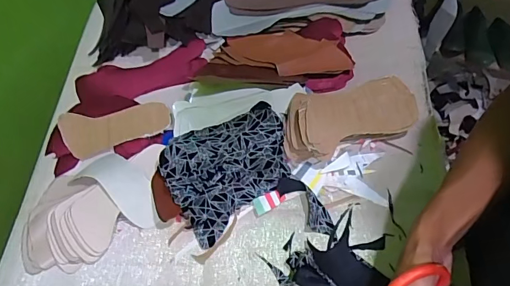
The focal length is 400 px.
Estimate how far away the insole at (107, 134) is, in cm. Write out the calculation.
Edges: (60, 133), (171, 119)
Real size: about 17.2 cm
Size in pixels = sqrt((171 - 60)^2 + (133 - 119)^2) = 112 px
Depth = focal length * real size / size in pixels = 400 * 17.2 / 112 = 61.4 cm
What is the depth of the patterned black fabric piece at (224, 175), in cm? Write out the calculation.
Edges: (166, 185), (283, 125)
Real size: about 18.2 cm
Size in pixels = sqrt((283 - 166)^2 + (185 - 125)^2) = 131 px
Depth = focal length * real size / size in pixels = 400 * 18.2 / 131 = 55.6 cm
